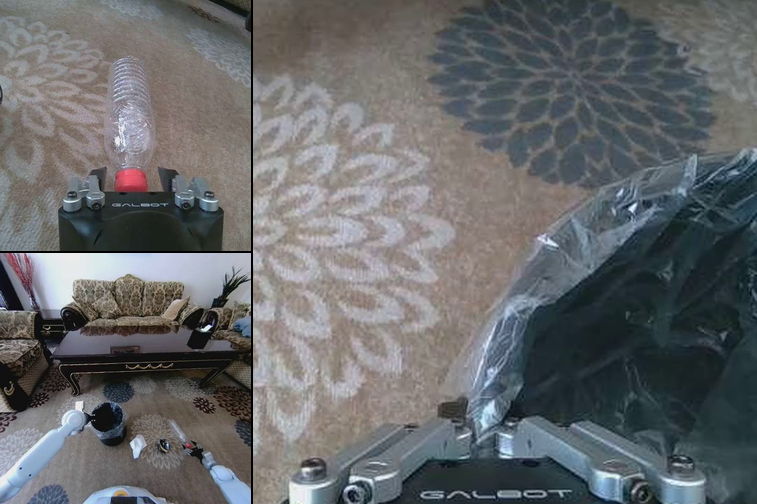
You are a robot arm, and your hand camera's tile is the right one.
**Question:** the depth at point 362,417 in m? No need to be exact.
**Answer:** about 0.44 m

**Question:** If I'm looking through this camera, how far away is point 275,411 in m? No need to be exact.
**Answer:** about 0.43 m

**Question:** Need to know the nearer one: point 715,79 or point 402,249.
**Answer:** point 402,249

